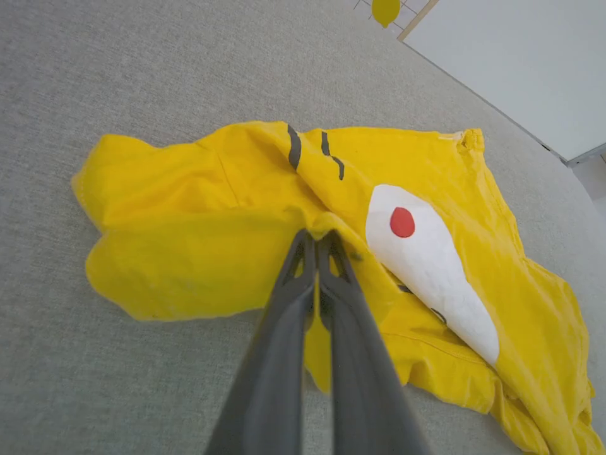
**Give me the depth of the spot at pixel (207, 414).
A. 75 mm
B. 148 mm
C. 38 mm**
B.

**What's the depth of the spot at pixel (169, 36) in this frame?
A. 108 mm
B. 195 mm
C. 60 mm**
B.

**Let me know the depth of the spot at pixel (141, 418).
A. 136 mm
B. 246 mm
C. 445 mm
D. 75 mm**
A.

